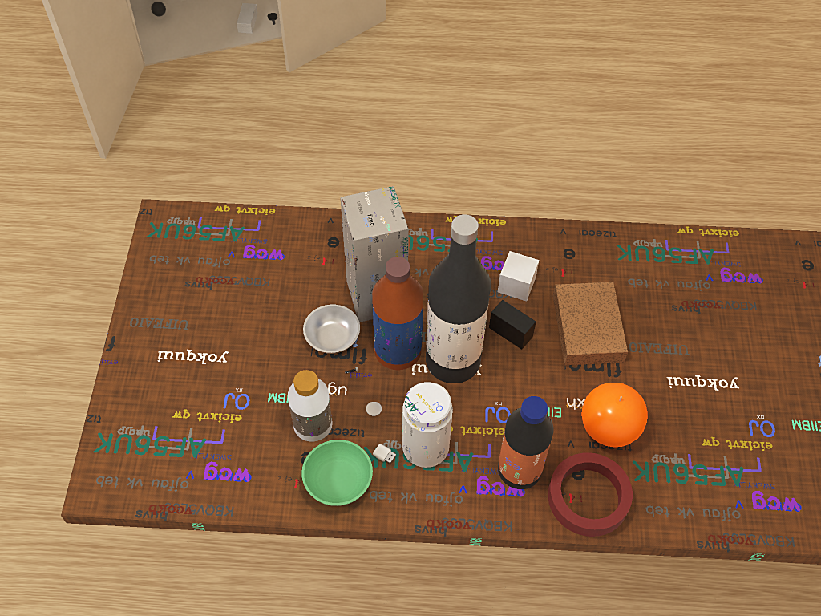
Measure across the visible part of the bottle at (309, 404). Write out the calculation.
Actual size ≈ 5.1 cm
Edges: (289, 408), (329, 402)
Size in the image = √((329 − 289)² + (408 − 402)²) = 40 px
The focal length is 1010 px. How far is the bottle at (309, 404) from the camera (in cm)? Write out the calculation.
Depth = focal length × actual size / size in the image = 1010 × 5.1 / 40 = 128.8 cm
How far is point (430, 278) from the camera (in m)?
1.228
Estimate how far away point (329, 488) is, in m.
1.278
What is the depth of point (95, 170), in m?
2.491
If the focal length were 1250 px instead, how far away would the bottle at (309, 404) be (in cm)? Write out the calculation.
Depth = focal length × actual size / size in the image = 1250 × 5.1 / 40 = 159.4 cm
